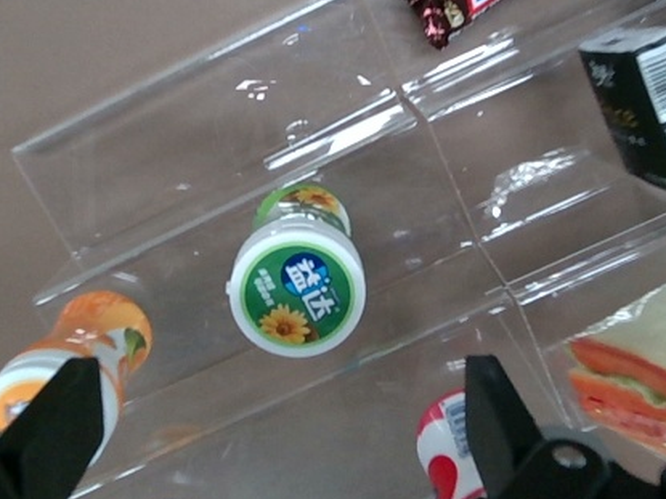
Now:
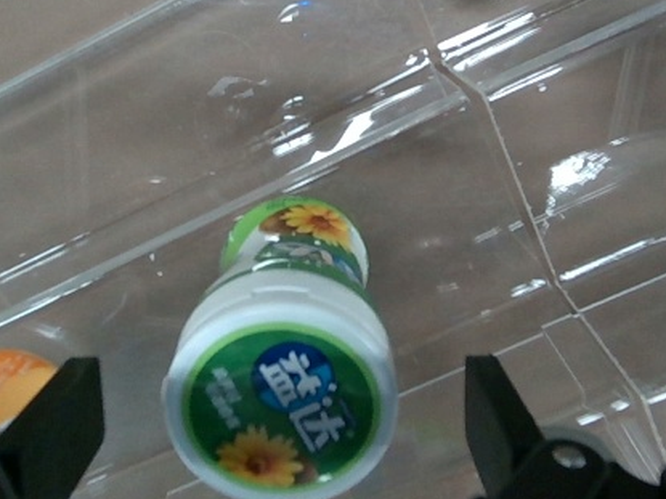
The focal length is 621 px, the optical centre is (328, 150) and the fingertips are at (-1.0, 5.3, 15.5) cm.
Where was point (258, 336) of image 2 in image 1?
[284, 250]
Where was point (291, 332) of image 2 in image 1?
[303, 247]
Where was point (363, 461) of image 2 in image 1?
[345, 328]
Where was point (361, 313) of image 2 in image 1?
[344, 240]
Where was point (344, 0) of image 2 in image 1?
[334, 51]
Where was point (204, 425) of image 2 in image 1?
[253, 304]
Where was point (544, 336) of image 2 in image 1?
[467, 273]
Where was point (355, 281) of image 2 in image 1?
[340, 228]
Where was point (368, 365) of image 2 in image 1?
[347, 268]
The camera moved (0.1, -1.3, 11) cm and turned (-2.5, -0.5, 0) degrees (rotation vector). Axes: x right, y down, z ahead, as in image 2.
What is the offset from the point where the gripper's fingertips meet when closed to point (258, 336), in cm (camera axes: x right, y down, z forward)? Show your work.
Same point in image 1: (284, 250)
Lens distortion: small
Without the rotation = (284, 250) rotated by (2.5, 0.5, 0) degrees = (290, 222)
Disparity in y = 222 - 336 = -114 px
Pixels from centre = 222 - 150 = 72 px
Depth = (focal length * move down - pixels from centre * move ahead) / disparity = (621 * (-1.3) - 72 * 11) / (-114) = (-807.3 - 792) / (-114) = -1599.3 / (-114) = 14.0 cm
Right of the camera = (x - centre x) * depth / focal length = (258 - 328) * 14.0 / 621 = -1.6 cm
Down from the camera = (y - centre y) * depth / focal length = (336 - 150) * 14.0 / 621 = 4.2 cm
Offset = (right, down, depth) - fingertips = (-1.6, 4.2, 14.0) - (-1.0, 5.3, 15.5) = (-0.6, -1.1, -1.5) cm
Is that point where the fingertips would close? maybe
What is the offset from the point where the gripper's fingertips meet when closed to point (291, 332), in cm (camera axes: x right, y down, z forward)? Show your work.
Same point in image 1: (303, 247)
Lens distortion: small
Without the rotation = (303, 247) rotated by (2.5, 0.5, 0) degrees = (309, 219)
Disparity in y = 219 - 332 = -113 px
Pixels from centre = 219 - 150 = 69 px
Depth = (focal length * move down - pixels from centre * move ahead) / disparity = (621 * (-1.3) - 69 * 11) / (-113) = (-807.3 - 759) / (-113) = -1566.3 / (-113) = 13.9 cm
Right of the camera = (x - centre x) * depth / focal length = (291 - 328) * 13.9 / 621 = -0.8 cm
Down from the camera = (y - centre y) * depth / focal length = (332 - 150) * 13.9 / 621 = 4.1 cm
Offset = (right, down, depth) - fingertips = (-0.8, 4.1, 13.9) - (-1.0, 5.3, 15.5) = (0.2, -1.2, -1.6) cm
Is that point where the fingertips would close? maybe
